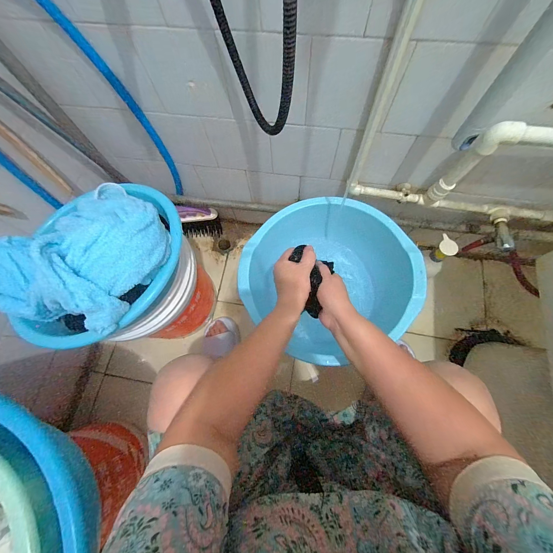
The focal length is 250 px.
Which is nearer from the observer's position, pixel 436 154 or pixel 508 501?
pixel 508 501

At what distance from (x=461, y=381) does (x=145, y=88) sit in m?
0.74

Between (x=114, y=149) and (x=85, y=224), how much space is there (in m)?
0.41

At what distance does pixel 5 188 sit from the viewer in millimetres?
518

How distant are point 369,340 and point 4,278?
1.984ft

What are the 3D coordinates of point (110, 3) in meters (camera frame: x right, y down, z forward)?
(-0.250, -0.410, 0.370)

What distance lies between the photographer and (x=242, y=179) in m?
0.71

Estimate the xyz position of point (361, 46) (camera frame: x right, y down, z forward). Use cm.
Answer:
(12.7, -34.5, 36.9)

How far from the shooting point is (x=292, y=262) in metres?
0.40

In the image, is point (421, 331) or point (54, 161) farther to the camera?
point (421, 331)

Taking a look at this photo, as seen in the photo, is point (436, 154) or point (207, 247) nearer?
point (436, 154)

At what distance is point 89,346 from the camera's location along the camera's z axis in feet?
2.60

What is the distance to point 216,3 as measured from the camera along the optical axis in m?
0.32

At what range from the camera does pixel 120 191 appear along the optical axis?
504 millimetres

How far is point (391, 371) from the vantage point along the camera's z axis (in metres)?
0.32

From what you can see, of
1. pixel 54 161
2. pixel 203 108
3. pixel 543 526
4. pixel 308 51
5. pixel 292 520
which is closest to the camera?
pixel 543 526

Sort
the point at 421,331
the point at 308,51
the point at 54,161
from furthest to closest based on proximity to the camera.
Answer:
the point at 421,331 → the point at 54,161 → the point at 308,51

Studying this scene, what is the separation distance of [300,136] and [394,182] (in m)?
0.27

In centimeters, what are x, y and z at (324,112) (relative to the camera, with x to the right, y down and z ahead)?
(9.3, -31.8, 47.8)

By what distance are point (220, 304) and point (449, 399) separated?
2.329ft

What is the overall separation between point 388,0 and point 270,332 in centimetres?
46.0

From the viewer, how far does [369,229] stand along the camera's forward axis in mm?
553

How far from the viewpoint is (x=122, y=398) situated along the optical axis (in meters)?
0.83
